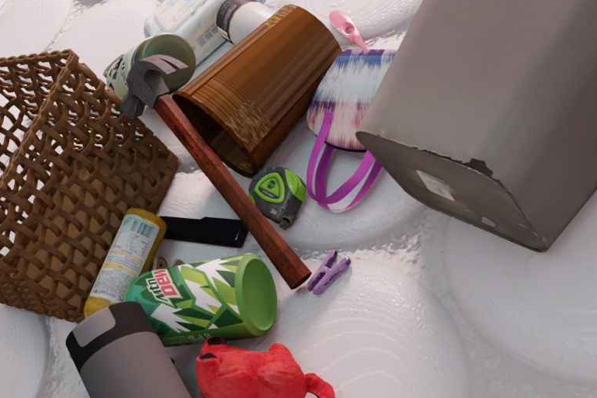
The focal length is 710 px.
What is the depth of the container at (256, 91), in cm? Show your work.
Opposite edges: (205, 142), (334, 36)
Physical span parallel to the image plane: about 19.3 cm
Span in the image = sqrt((334 - 205)^2 + (142 - 36)^2) = 167 px
Depth = focal length * physical span / span in the image = 710 * 19.3 / 167 = 82.1 cm
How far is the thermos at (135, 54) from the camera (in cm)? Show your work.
Opposite edges: (115, 94), (191, 46)
Physical span parallel to the image plane: about 11.6 cm
Span in the image = sqrt((191 - 115)^2 + (94 - 46)^2) = 90 px
Depth = focal length * physical span / span in the image = 710 * 11.6 / 90 = 91.5 cm
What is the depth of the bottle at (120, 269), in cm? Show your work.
Opposite edges: (135, 207), (86, 318)
Physical span parallel to the image plane: about 13.9 cm
Span in the image = sqrt((135 - 86)^2 + (318 - 207)^2) = 121 px
Depth = focal length * physical span / span in the image = 710 * 13.9 / 121 = 81.6 cm
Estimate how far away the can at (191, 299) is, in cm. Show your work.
Opposite edges: (124, 301), (273, 277)
Physical span parallel to the image plane: about 15.5 cm
Span in the image = sqrt((273 - 124)^2 + (301 - 277)^2) = 151 px
Depth = focal length * physical span / span in the image = 710 * 15.5 / 151 = 72.9 cm
